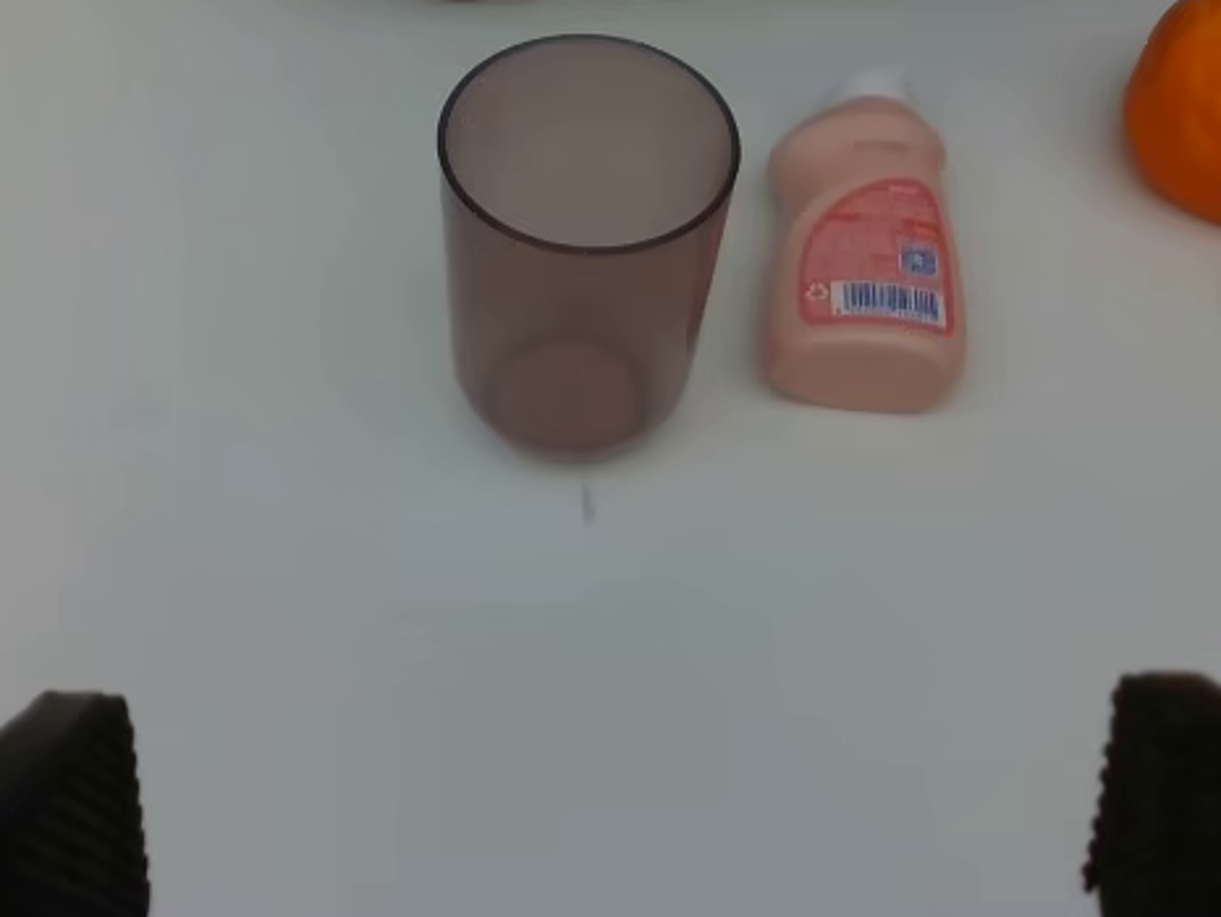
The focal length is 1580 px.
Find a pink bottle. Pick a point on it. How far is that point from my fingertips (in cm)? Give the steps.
Where the fingertips would meet: pixel (617, 736), depth ~ 12.4 cm
Pink bottle: pixel (865, 331), depth ~ 41.4 cm
Forward = object depth - fingertip depth = 41.4 - 12.4 = 29.0 cm
Right of the fingertips ~ 7.3 cm
Down from the fingertips ~ -3.5 cm
Total distance = sqrt(forward**2 + right**2 + down**2) = sqrt(29.0**2 + 7.3**2 + (-3.5)**2) = 30.1 cm
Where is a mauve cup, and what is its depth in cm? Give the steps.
Location: (588, 148)
Opposite edges: (589, 37), (589, 457)
Span in the image = 457 - 37 = 420 px
Real span ~ 10.9 cm
Depth = focal length * real span / span in the image = 1580 * 10.9 / 420 = 41.0 cm
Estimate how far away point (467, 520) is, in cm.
41.0
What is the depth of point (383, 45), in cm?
51.3
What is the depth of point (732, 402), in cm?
43.7
